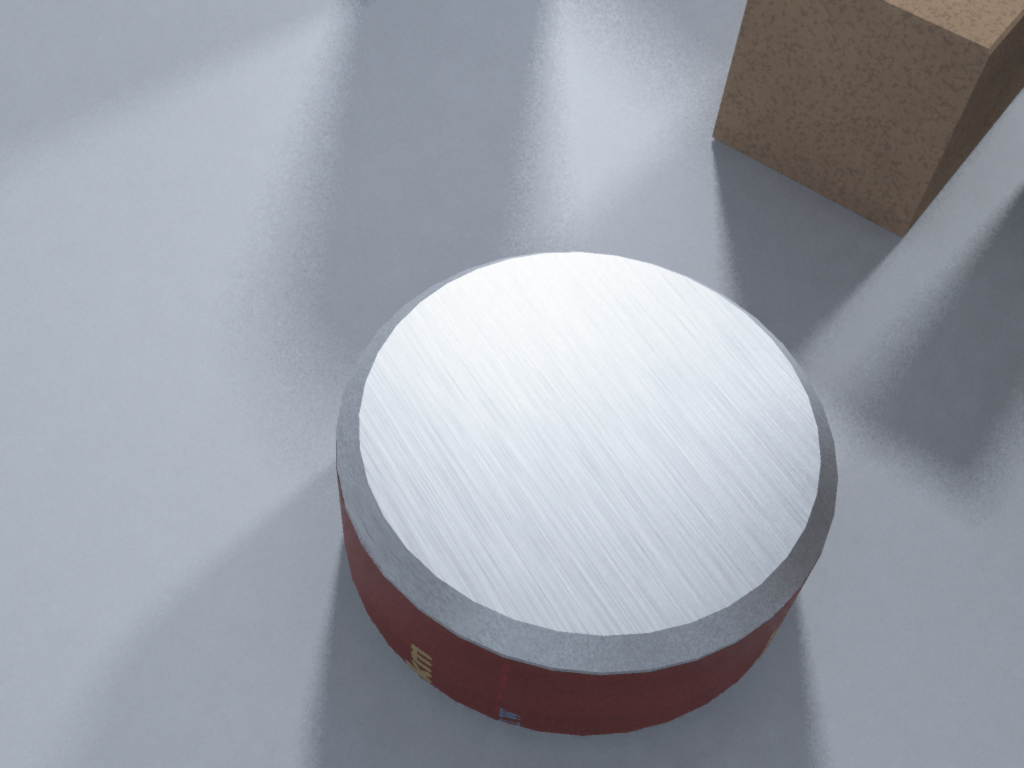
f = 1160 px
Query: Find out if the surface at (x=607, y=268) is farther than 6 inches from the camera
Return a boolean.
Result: True
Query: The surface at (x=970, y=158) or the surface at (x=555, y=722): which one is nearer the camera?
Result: The surface at (x=555, y=722).
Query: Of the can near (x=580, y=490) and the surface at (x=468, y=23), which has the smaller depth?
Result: The can near (x=580, y=490).
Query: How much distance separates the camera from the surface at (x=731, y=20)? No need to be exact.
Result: 13 inches.
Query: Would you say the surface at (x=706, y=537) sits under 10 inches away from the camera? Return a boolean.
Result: True
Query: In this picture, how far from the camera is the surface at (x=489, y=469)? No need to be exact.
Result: 7 inches.
